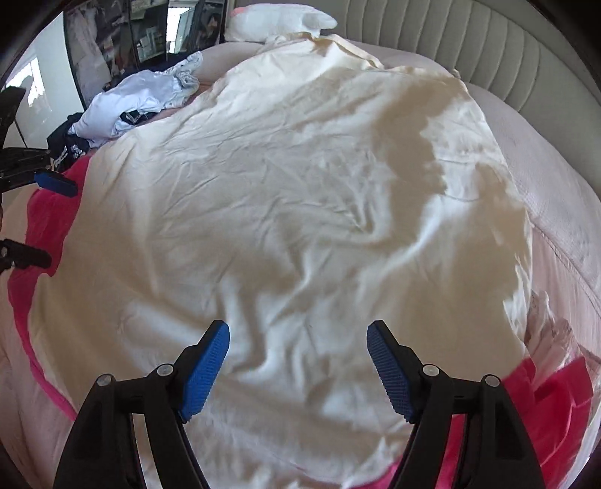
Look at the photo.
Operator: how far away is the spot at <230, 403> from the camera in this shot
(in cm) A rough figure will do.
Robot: 13
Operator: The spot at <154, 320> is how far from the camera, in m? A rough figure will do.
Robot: 0.16
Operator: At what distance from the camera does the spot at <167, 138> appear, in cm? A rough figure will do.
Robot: 26
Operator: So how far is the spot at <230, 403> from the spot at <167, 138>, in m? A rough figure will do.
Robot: 0.34
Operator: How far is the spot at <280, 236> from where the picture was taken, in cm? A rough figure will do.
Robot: 20
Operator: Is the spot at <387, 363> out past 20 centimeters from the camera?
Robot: no
